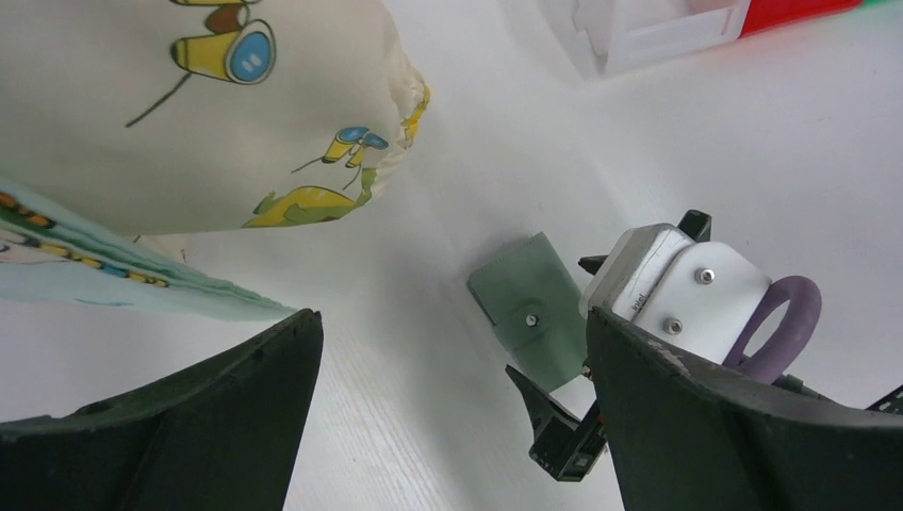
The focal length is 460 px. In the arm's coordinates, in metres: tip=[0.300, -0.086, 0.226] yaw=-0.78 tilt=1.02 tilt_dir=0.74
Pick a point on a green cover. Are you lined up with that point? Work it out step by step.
Green cover: at (522, 286)
Going straight down, the gripper lands at: (432, 318)
Offset right in the image ≈ 0.065 m
Offset up in the image ≈ 0.022 m
Image right, in the arm's axes = (cos(yaw), sin(yaw)) = (cos(-0.78), sin(-0.78)) = (0.711, -0.703)
Image up, in the arm's axes = (-sin(yaw), cos(yaw)) = (0.703, 0.711)
Move = offset right × image right + offset up × image up = 0.065 × (0.711, -0.703) + 0.022 × (0.703, 0.711) = (0.062, -0.030) m
Goal = tip + move = (0.300, -0.086) + (0.062, -0.030) = (0.362, -0.116) m
Length of the move = √(0.062² + (-0.030)²) = 0.069 m
Lined up (within 0.02 m)? 0.069 ≥ 0.02, so no
